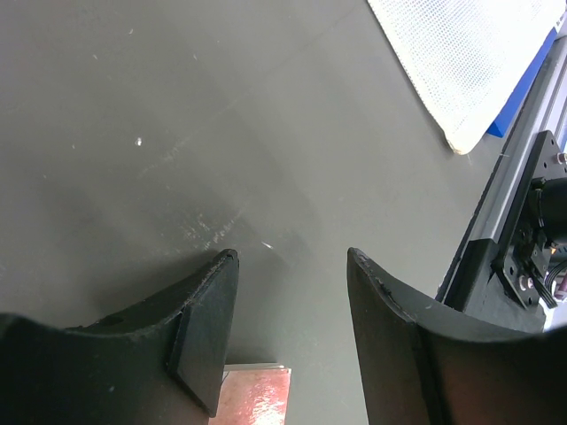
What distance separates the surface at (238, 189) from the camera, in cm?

15.9 centimeters

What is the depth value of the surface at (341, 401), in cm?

18.2 centimeters

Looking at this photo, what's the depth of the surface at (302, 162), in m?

0.182 meters

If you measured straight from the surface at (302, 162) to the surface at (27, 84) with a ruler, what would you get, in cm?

11.8 centimeters

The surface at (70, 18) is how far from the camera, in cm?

12.6 centimeters

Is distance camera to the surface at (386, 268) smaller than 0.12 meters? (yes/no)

no

